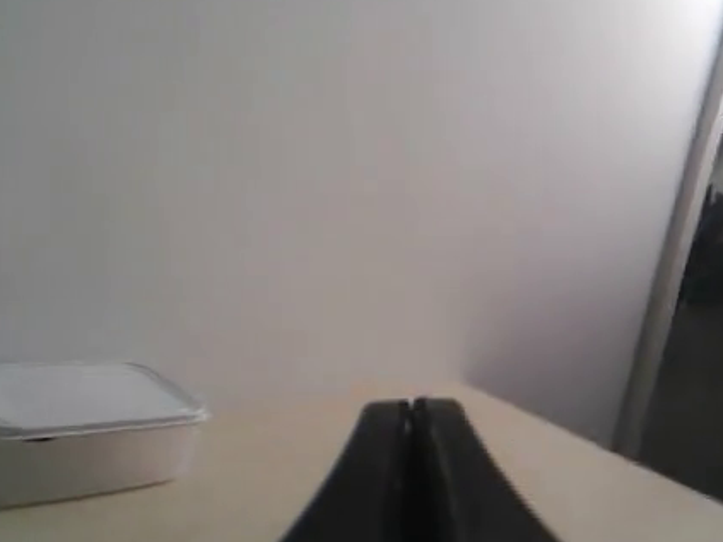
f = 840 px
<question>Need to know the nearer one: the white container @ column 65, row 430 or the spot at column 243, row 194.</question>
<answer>The white container @ column 65, row 430.</answer>
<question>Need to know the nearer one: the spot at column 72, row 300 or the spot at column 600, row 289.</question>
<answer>The spot at column 72, row 300.</answer>
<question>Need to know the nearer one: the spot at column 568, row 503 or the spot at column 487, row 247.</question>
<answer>The spot at column 568, row 503.</answer>
